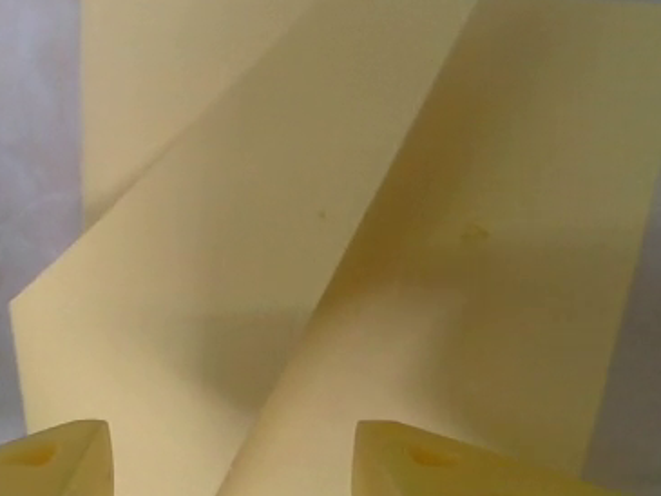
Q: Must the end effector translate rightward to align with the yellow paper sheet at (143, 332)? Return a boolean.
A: false
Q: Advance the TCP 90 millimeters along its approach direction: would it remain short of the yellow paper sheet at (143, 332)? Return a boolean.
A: false
